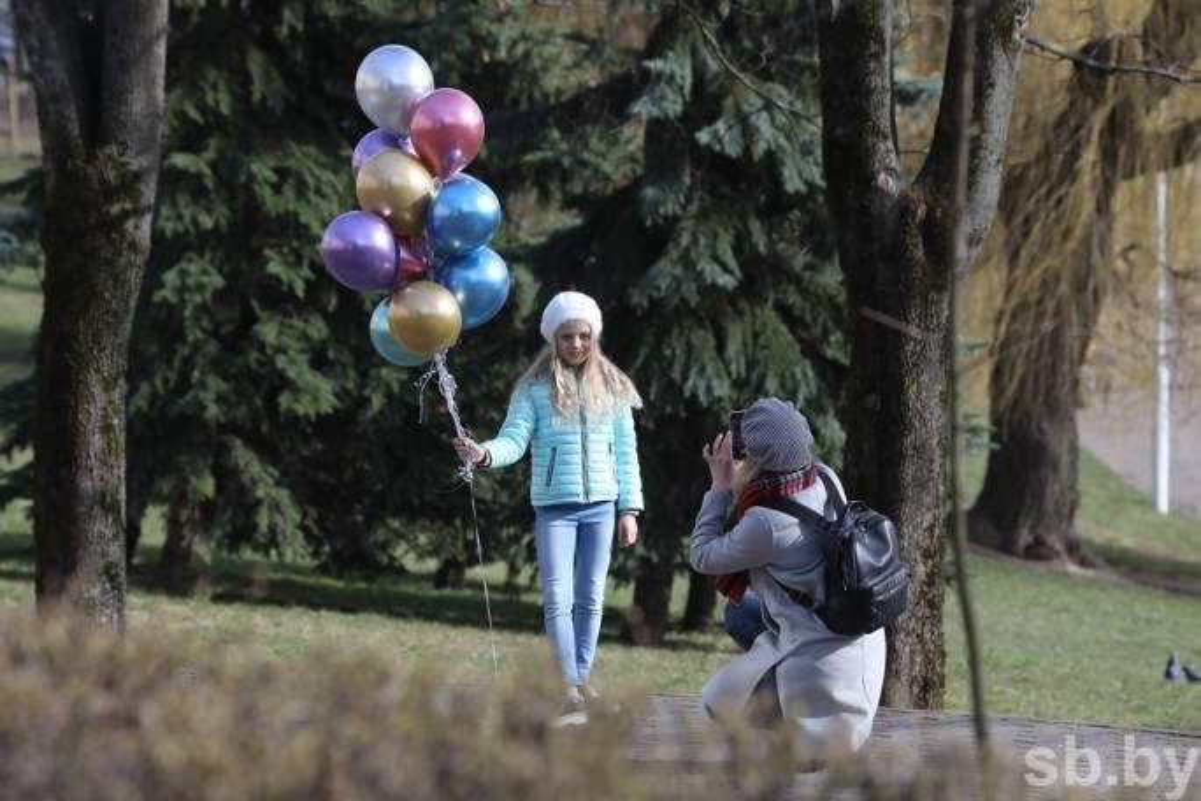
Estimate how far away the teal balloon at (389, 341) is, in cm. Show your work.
Opposite edges: (376, 305), (422, 366)
Physical span ~ 34.5 cm
Apparent span = sqrt((422 - 376)**2 + (366 - 305)**2) = 76 px
Focal length ~ 3790 px
Distance = focal length * physical span / apparent span = 3790 * 34.5 / 76 = 1720.5 cm
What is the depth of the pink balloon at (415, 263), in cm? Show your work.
Opposite edges: (399, 237), (397, 289)
Physical span ~ 23.5 cm
Apparent span = sqrt((399 - 397)**2 + (289 - 237)**2) = 52 px
Distance = focal length * physical span / apparent span = 3790 * 23.5 / 52 = 1712.8 cm
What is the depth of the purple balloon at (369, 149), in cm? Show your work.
Opposite edges: (351, 168), (399, 139)
Physical span ~ 26.0 cm
Apparent span = sqrt((399 - 351)**2 + (168 - 139)**2) = 56 px
Distance = focal length * physical span / apparent span = 3790 * 26.0 / 56 = 1759.6 cm
